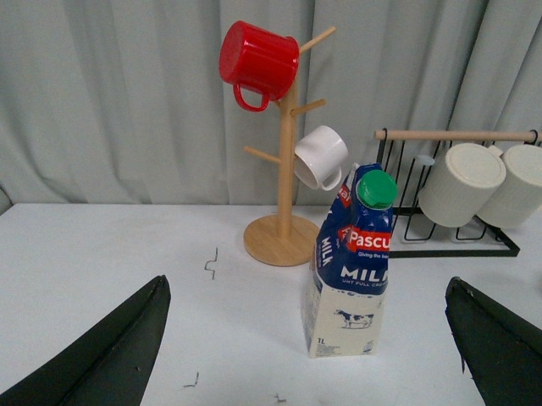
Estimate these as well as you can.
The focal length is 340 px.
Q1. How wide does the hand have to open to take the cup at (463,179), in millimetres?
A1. 79

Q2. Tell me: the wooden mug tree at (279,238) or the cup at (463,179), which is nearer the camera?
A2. cup

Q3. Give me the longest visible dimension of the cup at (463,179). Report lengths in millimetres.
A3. 128

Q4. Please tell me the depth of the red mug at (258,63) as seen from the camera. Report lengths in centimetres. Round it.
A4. 36

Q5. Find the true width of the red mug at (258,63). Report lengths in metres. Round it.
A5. 0.09

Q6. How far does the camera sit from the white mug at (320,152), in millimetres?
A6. 465

